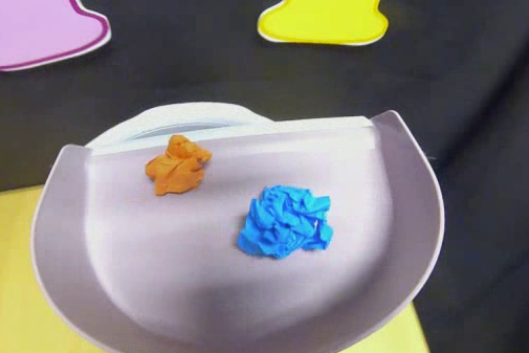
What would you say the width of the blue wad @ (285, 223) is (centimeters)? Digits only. 4.5
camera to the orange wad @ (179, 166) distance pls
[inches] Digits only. 7.6
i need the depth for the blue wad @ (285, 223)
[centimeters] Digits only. 16.9
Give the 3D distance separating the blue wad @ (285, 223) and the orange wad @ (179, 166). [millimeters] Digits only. 73
